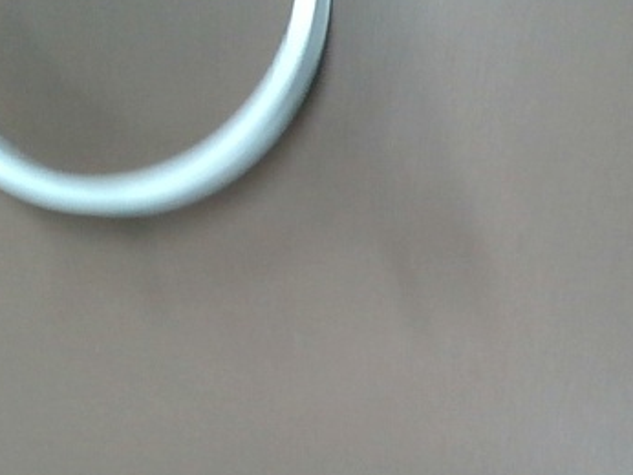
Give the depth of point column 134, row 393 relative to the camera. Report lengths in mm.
278 millimeters.
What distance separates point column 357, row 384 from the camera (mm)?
263 millimeters.
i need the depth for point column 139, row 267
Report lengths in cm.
27.9 centimeters.
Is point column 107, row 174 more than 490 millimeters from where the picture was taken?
No.
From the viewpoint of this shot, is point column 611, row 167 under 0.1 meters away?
No.
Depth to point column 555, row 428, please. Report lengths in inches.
9.8 inches.
